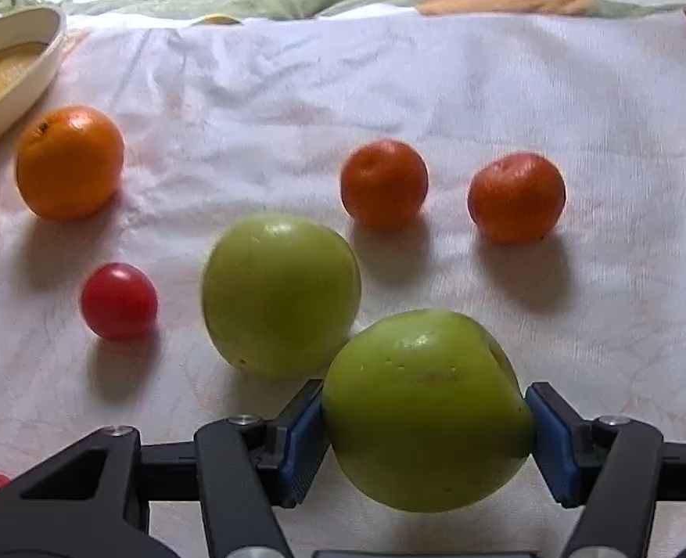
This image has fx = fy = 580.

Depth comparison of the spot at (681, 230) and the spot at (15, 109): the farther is the spot at (15, 109).
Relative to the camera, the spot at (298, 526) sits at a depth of seventeen centimetres.
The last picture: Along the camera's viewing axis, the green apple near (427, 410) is eleven centimetres out.
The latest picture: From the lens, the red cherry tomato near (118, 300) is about twenty-one centimetres away.
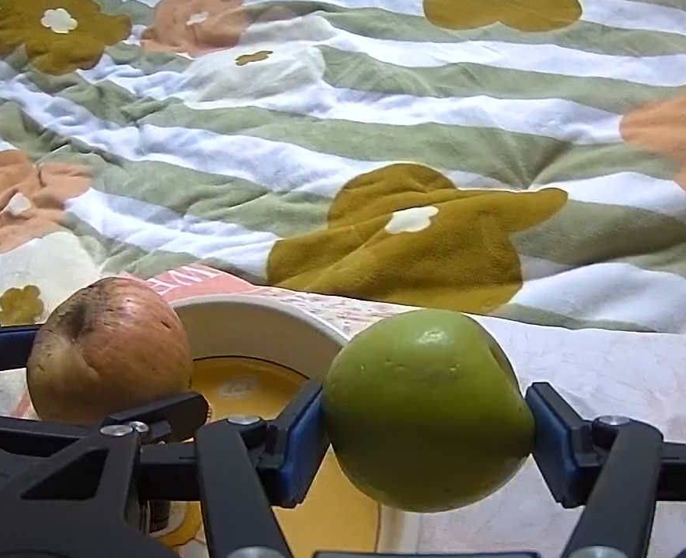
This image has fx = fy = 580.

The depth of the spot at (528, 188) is sixty-one centimetres.
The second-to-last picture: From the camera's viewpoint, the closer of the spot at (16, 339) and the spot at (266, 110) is the spot at (16, 339).
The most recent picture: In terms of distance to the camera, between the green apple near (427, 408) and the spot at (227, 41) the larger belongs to the spot at (227, 41).
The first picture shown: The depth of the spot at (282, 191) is twenty-six centimetres.
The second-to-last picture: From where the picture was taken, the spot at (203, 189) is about twenty-seven centimetres away.
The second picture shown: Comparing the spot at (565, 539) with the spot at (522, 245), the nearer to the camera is the spot at (565, 539).
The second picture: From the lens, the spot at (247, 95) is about eighty-three centimetres away.
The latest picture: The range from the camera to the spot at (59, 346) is twenty centimetres.
